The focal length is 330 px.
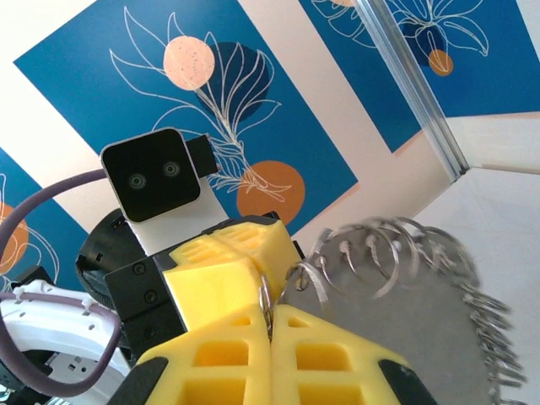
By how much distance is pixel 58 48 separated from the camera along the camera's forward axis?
0.609 meters

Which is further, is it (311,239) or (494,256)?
(311,239)

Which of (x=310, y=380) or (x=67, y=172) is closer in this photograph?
(x=310, y=380)

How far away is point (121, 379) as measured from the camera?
1.380 feet

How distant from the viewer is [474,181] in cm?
74.0

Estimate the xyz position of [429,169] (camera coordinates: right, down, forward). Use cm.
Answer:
(41.0, -8.4, 83.6)

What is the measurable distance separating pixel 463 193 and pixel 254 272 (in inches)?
30.26

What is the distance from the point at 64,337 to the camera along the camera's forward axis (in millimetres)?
321

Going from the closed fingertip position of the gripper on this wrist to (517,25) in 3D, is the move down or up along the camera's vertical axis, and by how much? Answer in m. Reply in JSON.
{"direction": "up", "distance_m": 0.306}

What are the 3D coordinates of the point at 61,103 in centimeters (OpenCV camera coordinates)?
(-39.5, -18.9, 62.6)

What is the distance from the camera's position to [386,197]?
823 mm

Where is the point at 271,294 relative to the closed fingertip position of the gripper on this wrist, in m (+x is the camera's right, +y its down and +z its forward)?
(0.000, -0.006, 0.005)

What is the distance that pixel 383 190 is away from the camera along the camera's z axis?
817 millimetres

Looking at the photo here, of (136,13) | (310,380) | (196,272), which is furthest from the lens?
(136,13)

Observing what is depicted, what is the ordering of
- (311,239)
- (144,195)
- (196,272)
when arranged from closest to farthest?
(196,272) → (144,195) → (311,239)

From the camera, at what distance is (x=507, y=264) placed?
1.713ft

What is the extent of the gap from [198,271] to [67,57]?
68.5 cm

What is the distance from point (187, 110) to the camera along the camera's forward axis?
26.82 inches

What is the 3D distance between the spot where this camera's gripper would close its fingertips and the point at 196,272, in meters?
0.030

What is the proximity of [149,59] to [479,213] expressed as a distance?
2.360ft

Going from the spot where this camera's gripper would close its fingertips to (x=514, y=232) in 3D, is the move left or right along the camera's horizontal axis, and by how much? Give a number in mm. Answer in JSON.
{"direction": "right", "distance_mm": 422}

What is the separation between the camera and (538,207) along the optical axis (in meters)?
0.572

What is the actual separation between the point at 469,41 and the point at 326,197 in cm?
40.8

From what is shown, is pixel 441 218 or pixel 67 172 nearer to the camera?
pixel 67 172

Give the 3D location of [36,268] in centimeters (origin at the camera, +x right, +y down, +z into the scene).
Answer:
(-27.8, 8.0, 39.4)

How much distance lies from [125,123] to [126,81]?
8.1 cm
